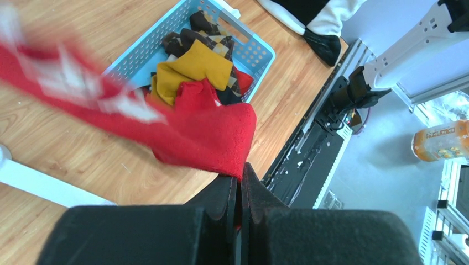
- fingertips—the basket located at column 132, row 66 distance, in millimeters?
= 348
